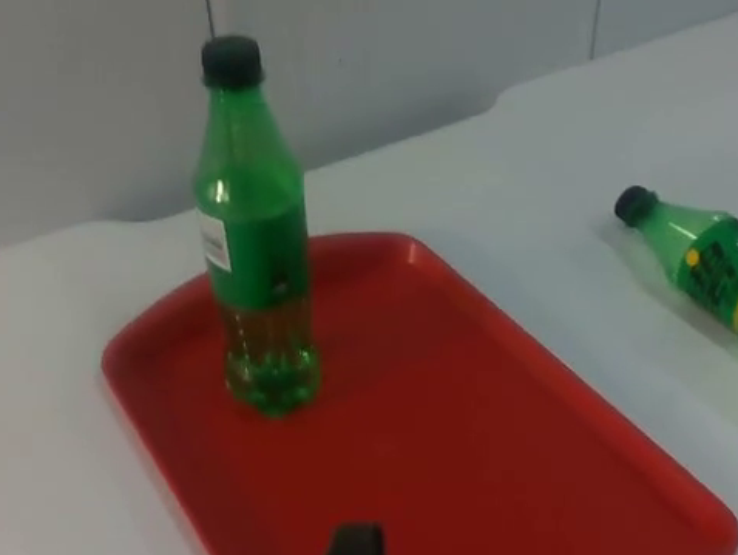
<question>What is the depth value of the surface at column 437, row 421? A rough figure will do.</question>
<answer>60 cm.</answer>
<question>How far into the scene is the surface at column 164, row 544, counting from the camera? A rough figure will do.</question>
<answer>53 cm.</answer>
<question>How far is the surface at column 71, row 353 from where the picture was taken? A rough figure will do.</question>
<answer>66 cm.</answer>
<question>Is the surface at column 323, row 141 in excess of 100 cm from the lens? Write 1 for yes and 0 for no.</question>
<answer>0</answer>
